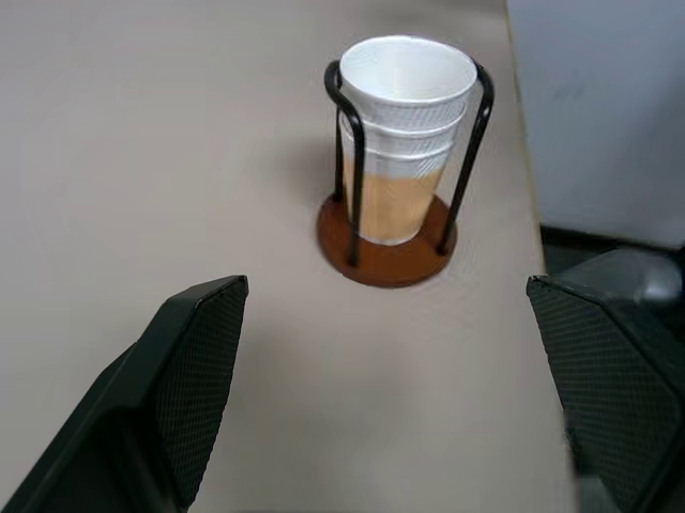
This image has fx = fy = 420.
Prompt: Tell which is farther away: point [150, 370] or point [366, 155].
Response: point [366, 155]

Prompt: Order point [332, 90] and point [472, 299] by distance to the camera: which is closest?
Response: point [332, 90]

Prompt: Which is nearer in depth, point [424, 317] or point [442, 64]?
Response: point [442, 64]

Prompt: Checking: how far is point [148, 331] from my camera right now (cm)?
Response: 7.0

Prompt: How far is it from point [332, 90] over to point [442, 64] (cm)?
Response: 7.1

